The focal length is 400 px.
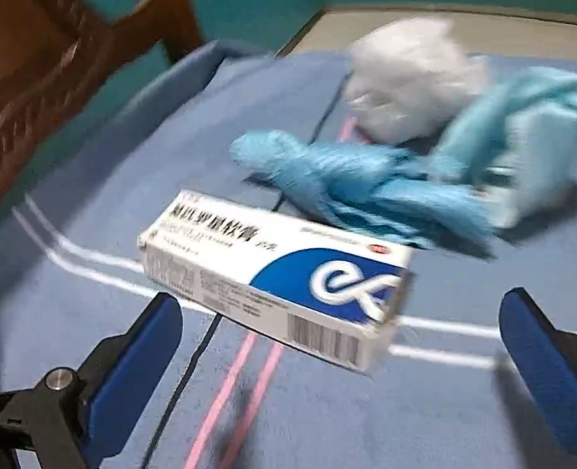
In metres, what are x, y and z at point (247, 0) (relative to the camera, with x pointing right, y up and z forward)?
(-0.135, 0.651, 0.975)

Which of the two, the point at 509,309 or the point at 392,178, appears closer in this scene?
the point at 509,309

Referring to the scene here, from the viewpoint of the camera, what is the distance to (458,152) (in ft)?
0.509

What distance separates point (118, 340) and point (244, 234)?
96 mm

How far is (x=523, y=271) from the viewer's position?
0.147 meters

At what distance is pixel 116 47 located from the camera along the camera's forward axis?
0.852 feet

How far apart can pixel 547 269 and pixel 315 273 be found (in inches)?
3.92

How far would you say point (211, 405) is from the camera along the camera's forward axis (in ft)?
0.501

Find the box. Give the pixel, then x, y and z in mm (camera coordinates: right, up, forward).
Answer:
(278,281), at (-4, -19, 158)

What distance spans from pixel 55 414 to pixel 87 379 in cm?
1.4

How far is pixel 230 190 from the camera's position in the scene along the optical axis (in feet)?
0.771

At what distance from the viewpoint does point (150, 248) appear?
19.6 centimetres

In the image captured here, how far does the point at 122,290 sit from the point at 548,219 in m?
0.223

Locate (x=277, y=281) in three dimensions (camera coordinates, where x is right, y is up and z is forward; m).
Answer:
(-0.005, -0.019, 0.158)

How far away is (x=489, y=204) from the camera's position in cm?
15.3

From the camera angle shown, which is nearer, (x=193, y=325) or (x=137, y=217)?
(x=193, y=325)

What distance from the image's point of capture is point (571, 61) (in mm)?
225

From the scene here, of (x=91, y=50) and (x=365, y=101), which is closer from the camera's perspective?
(x=365, y=101)
